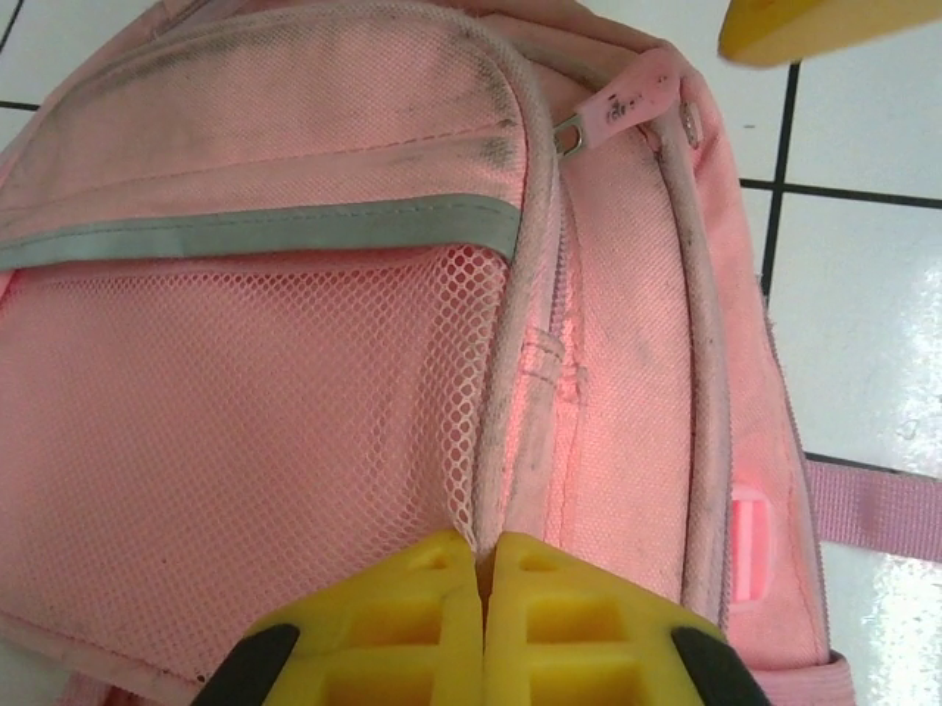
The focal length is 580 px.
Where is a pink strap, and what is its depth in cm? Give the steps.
Pixel: (880, 511)
Endpoints: (869, 548), (880, 470)
Size in pixels = sqrt((880 - 869)**2 + (548 - 470)**2) = 79 px
Real size ~ 2.5 cm
Distance from the camera = focal length * real size / size in pixels = 580 * 2.5 / 79 = 18.4 cm
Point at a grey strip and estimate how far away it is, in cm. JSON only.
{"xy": [457, 219], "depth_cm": 9.8}
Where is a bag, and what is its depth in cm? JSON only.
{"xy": [371, 275], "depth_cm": 10.7}
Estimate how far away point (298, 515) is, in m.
0.104
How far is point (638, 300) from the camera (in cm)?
12.2
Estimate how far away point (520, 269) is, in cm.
9.3
